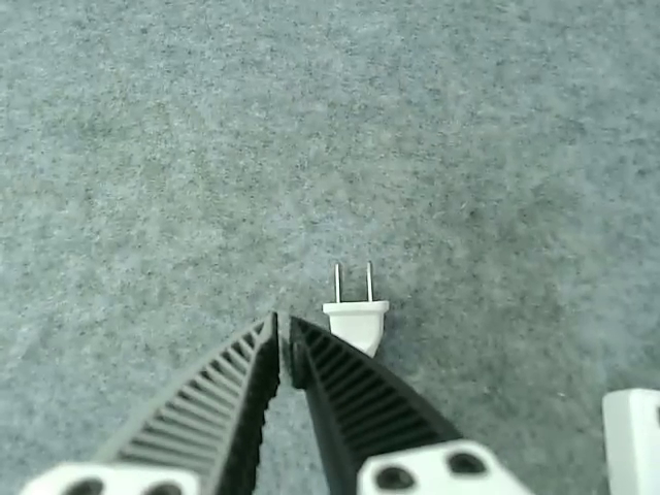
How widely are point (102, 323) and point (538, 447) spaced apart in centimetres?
16.0

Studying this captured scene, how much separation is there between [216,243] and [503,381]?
118mm

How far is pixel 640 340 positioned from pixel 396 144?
0.386 feet

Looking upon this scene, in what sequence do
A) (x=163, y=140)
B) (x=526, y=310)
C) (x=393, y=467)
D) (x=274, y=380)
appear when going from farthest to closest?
1. (x=163, y=140)
2. (x=526, y=310)
3. (x=274, y=380)
4. (x=393, y=467)

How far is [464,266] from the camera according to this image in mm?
181

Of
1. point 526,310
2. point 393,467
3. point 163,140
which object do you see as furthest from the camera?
point 163,140

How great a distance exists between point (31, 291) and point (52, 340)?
0.073ft

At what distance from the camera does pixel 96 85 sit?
8.47 inches

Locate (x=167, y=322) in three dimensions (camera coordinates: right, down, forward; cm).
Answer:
(-5.6, 3.0, 17.5)

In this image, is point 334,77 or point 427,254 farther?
point 334,77

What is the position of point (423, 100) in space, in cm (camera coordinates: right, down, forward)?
(4.6, -6.2, 20.8)

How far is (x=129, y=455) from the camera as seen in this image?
7.7 cm

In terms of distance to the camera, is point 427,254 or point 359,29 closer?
point 427,254

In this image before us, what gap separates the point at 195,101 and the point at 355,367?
152mm

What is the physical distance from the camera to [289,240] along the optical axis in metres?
0.186

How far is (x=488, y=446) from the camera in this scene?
16.0 centimetres

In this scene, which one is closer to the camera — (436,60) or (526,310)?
(526,310)

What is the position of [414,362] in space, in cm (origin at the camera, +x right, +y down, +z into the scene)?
(3.4, 4.4, 16.9)

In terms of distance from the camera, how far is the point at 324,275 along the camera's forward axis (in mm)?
181

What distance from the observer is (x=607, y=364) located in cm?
16.8

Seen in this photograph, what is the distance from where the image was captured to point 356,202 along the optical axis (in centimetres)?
19.1

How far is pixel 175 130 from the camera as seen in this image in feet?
0.672

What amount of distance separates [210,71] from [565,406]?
198mm
